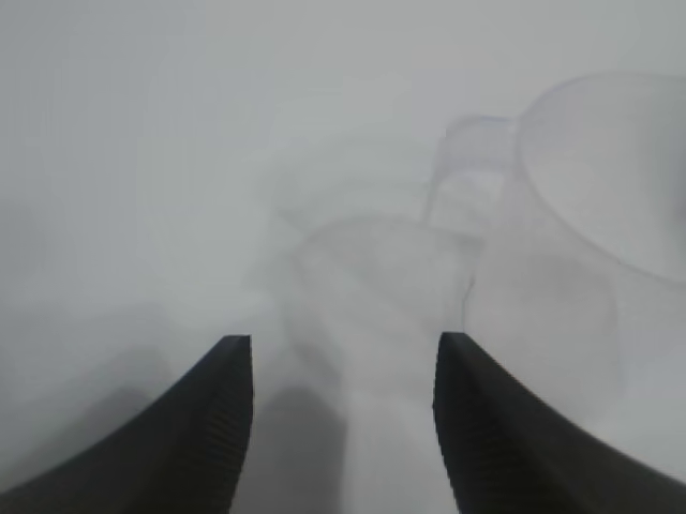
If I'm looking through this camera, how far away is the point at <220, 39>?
29.5cm

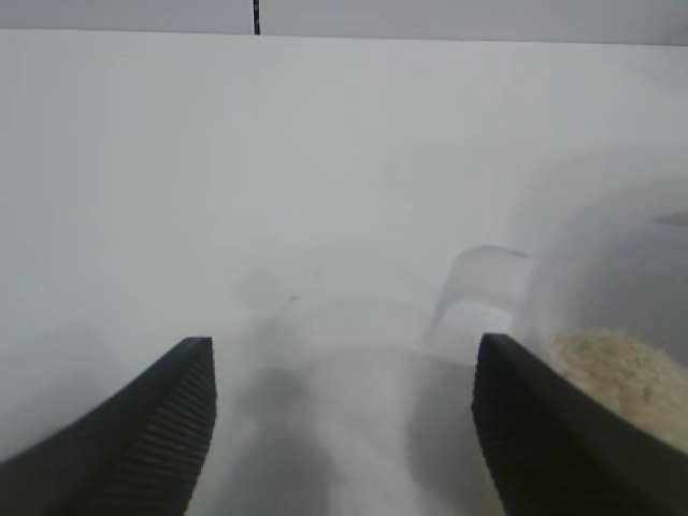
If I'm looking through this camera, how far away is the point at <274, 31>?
37.4cm

